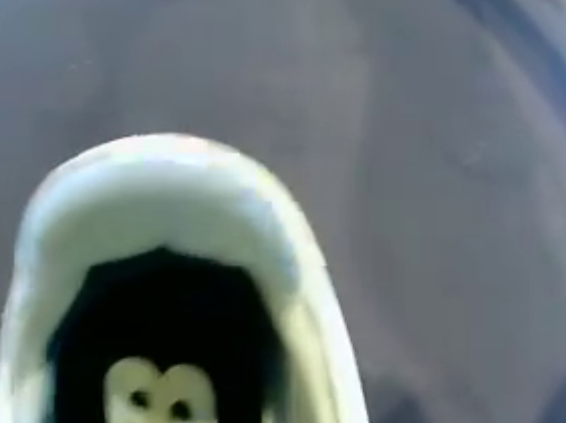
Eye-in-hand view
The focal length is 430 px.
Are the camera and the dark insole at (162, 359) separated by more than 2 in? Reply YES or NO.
YES
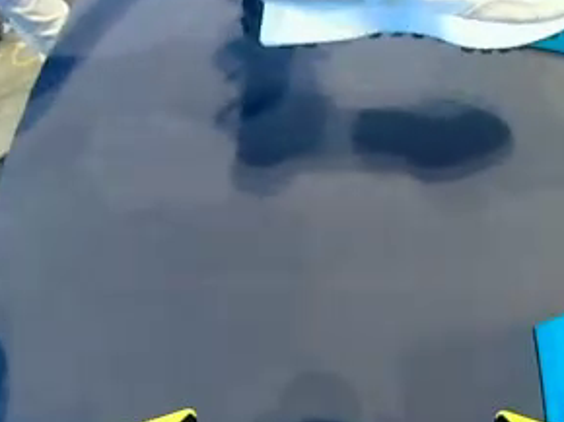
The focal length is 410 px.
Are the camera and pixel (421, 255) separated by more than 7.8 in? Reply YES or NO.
YES
